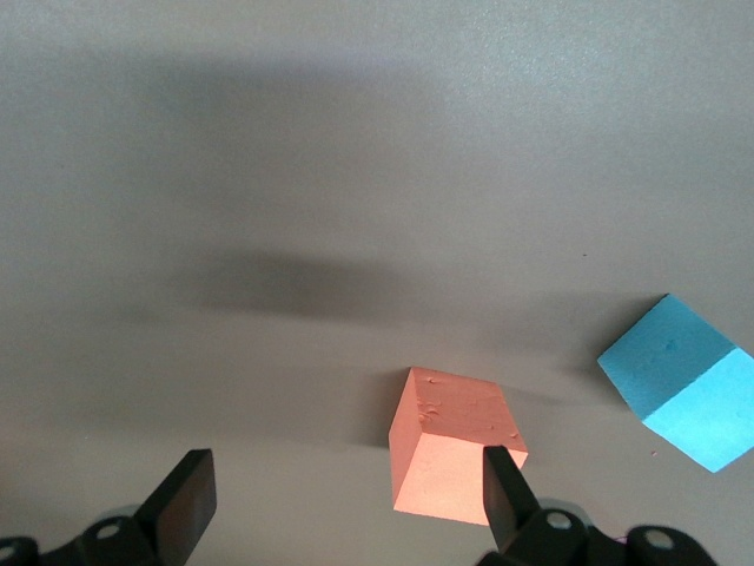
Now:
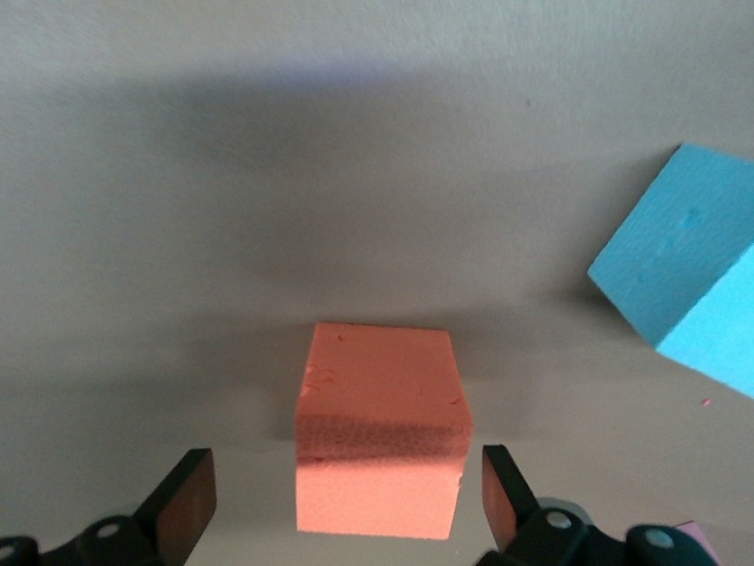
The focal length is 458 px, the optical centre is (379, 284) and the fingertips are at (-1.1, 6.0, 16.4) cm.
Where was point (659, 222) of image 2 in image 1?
[649, 341]
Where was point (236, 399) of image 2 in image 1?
[334, 412]
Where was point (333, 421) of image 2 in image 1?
[443, 440]
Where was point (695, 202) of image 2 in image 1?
[673, 336]
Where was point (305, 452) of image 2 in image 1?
[419, 457]
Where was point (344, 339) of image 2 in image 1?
[434, 382]
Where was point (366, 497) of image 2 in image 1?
[449, 491]
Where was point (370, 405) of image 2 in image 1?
[464, 432]
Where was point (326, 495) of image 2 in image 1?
[422, 488]
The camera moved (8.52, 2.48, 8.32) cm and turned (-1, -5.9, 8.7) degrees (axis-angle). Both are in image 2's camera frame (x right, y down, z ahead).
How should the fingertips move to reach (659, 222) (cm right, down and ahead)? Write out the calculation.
Match in image 1: (649, 341)
Lens distortion: small
Without the rotation = (649, 341) rotated by (1, 5.9, -8.7) degrees = (722, 289)
Parallax in y = 289 − 222 = 67 px
Pixels from centre = 289 − 284 = 5 px
Depth = (focal length × move down − pixels from centre × move ahead) ÷ parallax = (458 × 2.48 − 5 × 8.32) ÷ 67 = (1135.84 − 41.6) ÷ 67 = 1094.24 ÷ 67 = 16.3 cm
Right of the camera = (x − centre x) × depth ÷ focal length = (659 − 379) × 16.3 ÷ 458 = 10.0 cm
Down from the camera = (y − centre y) × depth ÷ focal length = (222 − 284) × 16.3 ÷ 458 = -2.2 cm
From the fingertips = (right, down, depth) − fingertips = (10.0, -2.2, 16.3) − (-1.1, 6.0, 16.4) = (11.1, -8.2, -0.1) cm
Between the fingers? no
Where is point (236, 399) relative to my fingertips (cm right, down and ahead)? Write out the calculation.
Match in image 1: (334, 412)
Lens distortion: small
Without the rotation = (334, 412) rotated by (1, 5.9, -8.7) degrees = (400, 405)
Parallax in x = 400 − 236 = 164 px
Pixels from centre = 400 − 379 = 21 px
Depth = (focal length × move right − pixels from centre × move ahead) ÷ parallax = (458 × 8.52 − 21 × 8.32) ÷ 164 = (3902.16 − 174.72) ÷ 164 = 3727.44 ÷ 164 = 22.7 cm
Right of the camera = (x − centre x) × depth ÷ focal length = (236 − 379) × 22.7 ÷ 458 = -7.1 cm
Down from the camera = (y − centre y) × depth ÷ focal length = (399 − 284) × 22.7 ÷ 458 = 5.7 cm
From the fingertips = (right, down, depth) − fingertips = (-7.1, 5.7, 22.7) − (-1.1, 6.0, 16.4) = (-6.0, -0.3, 6.3) cm
Between the fingers? no
